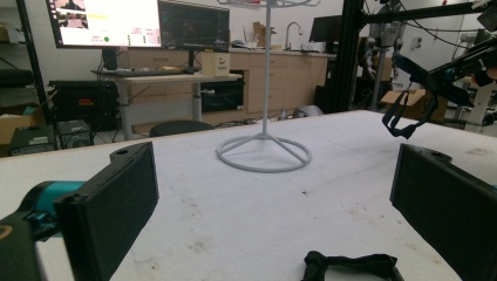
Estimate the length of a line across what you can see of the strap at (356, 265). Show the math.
True size ≈ 5.7 cm
Opposite edges: (306, 265), (394, 265)
Size in pixels = 394 − 306 = 88 px
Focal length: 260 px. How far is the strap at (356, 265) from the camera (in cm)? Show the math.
Depth = focal length × true size / size in pixels = 260 × 5.7 / 88 = 16.8 cm
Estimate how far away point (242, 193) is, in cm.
26.2
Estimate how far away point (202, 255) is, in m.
0.179
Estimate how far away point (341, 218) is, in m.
0.228
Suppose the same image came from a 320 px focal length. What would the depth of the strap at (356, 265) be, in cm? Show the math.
Depth = focal length × true size / size in pixels = 320 × 5.7 / 88 = 20.7 cm
